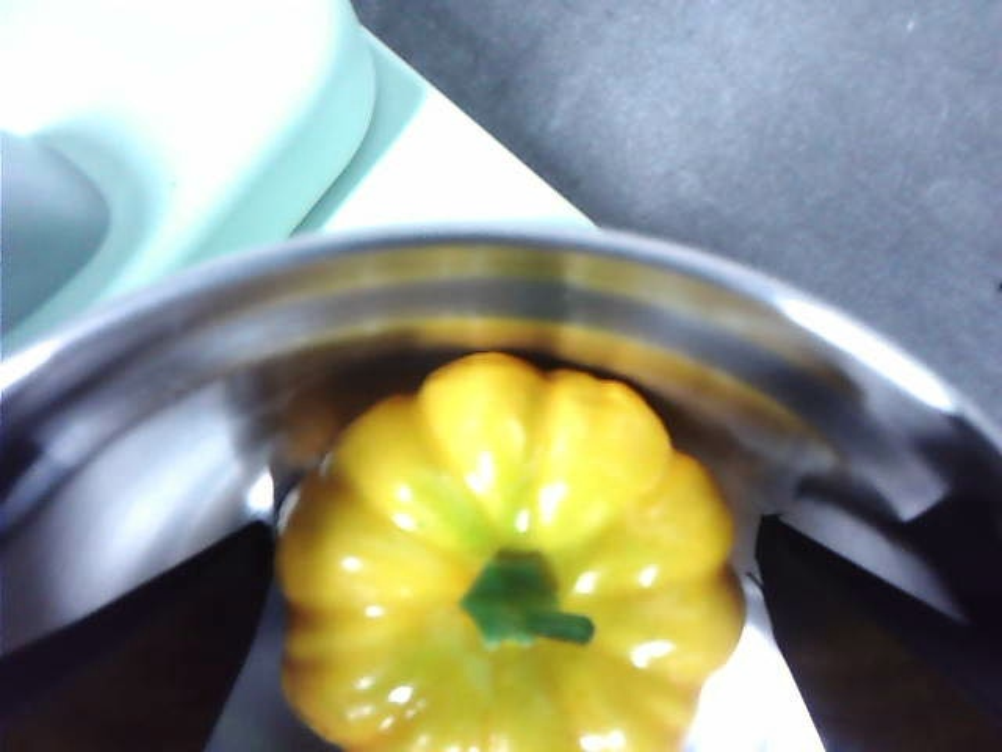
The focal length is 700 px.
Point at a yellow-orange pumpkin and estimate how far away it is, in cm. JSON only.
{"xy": [509, 549], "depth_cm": 10.1}
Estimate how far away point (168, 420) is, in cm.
11.2
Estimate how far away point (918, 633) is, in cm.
8.3
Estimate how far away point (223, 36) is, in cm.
11.7
